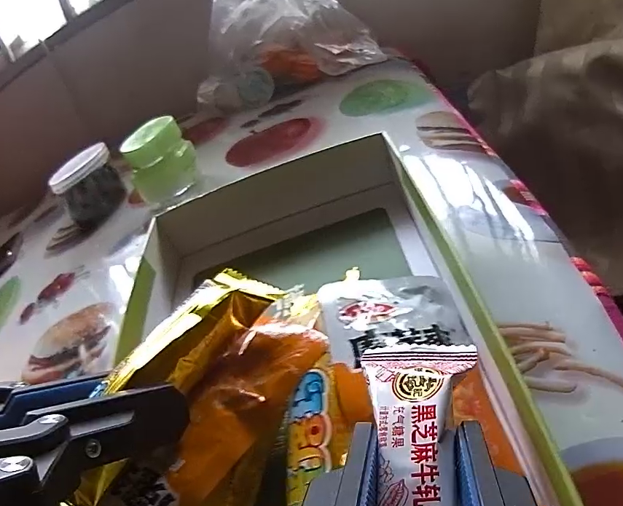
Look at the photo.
- white candy (x, y): 418,443
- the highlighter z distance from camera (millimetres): not found
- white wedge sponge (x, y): white wedge sponge not found
